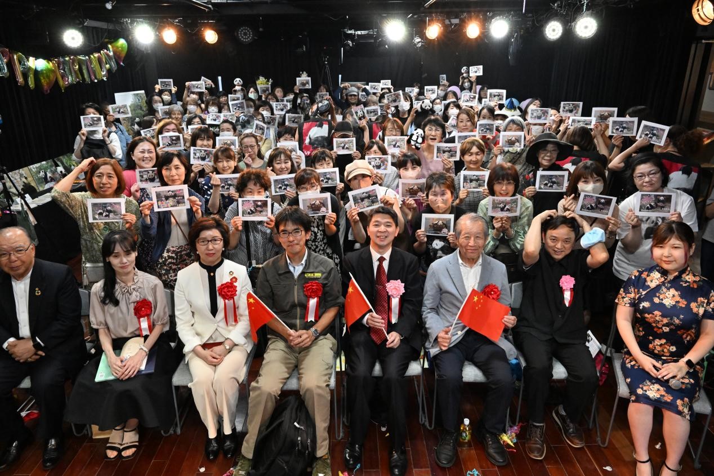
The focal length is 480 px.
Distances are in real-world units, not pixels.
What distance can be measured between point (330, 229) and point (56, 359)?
216cm

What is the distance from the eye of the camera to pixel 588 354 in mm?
3201

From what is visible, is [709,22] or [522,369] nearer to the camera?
[522,369]

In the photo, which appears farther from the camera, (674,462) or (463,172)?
(463,172)

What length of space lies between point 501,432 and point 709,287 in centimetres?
156

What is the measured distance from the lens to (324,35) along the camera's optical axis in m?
15.0

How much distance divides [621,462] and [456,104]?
19.7 feet

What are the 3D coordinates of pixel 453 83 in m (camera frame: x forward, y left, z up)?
(15.75, -3.17, 5.07)

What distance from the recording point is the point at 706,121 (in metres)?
7.54

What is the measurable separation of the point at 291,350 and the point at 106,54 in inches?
382

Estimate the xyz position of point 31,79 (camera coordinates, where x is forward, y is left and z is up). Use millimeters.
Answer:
(7453, 5068, 2462)

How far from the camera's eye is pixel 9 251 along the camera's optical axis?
3059 millimetres

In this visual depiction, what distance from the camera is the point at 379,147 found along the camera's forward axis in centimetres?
538

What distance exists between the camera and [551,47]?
12.8 m

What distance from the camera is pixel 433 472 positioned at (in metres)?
3.03

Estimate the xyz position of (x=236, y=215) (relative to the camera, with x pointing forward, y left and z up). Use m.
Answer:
(3.96, 0.99, 0.19)

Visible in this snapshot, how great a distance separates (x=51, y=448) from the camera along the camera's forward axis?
10.3ft

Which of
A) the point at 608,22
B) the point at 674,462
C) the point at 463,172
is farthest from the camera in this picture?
the point at 608,22

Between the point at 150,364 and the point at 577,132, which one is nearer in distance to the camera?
the point at 150,364

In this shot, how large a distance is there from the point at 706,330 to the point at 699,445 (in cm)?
90

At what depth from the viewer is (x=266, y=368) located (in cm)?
310

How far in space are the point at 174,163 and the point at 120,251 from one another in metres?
1.34

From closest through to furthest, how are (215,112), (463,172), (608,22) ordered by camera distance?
(463,172), (215,112), (608,22)
